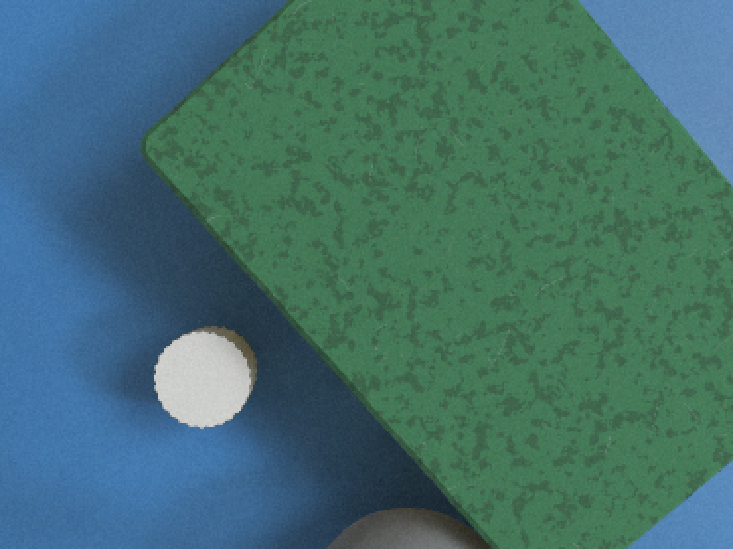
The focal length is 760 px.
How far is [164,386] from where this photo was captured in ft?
0.46

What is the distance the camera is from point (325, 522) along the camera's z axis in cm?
15.9

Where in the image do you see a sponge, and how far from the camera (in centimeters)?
[498, 235], 12.7 centimeters

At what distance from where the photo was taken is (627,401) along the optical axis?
12.8cm

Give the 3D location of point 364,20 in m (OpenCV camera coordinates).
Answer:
(-0.001, -0.040, 0.125)

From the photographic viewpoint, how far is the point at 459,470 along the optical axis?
12.6 cm

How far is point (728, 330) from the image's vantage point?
129mm

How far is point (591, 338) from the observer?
0.419ft

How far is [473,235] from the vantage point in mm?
126

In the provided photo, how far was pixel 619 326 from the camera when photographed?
12.8 centimetres

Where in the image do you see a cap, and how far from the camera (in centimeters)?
(206, 376), 13.9 centimeters

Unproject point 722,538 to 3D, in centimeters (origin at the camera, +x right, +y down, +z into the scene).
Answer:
(7.6, 5.7, 16.6)
